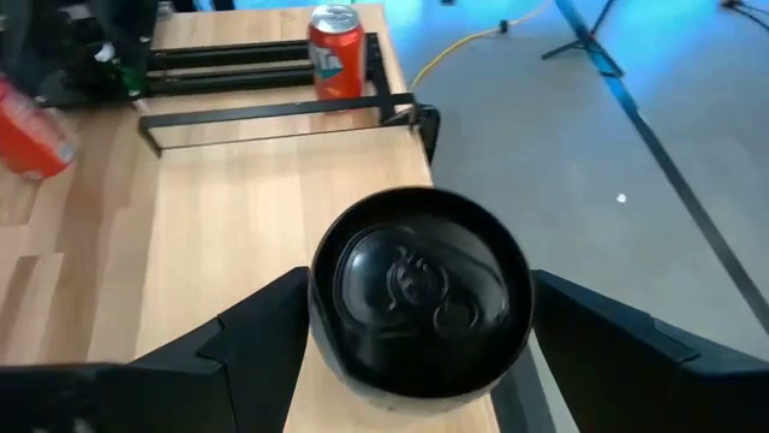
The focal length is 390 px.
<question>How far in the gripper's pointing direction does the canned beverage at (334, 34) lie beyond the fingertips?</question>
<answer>372 mm.</answer>
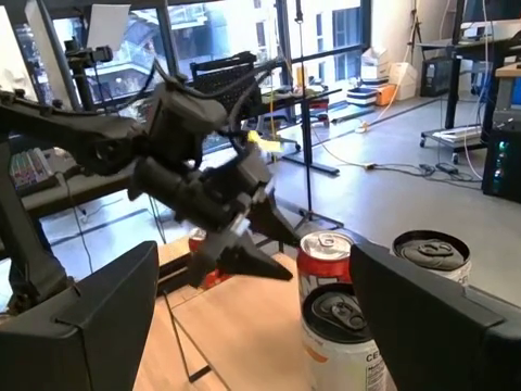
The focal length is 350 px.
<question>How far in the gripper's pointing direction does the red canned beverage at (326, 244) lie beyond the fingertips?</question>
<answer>224 mm.</answer>
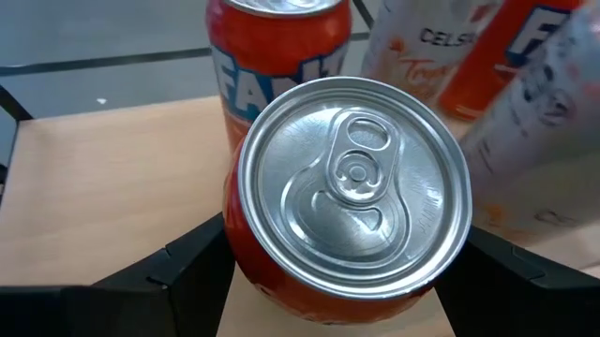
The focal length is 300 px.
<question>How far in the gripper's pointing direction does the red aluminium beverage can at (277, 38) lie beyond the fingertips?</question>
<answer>31 mm.</answer>
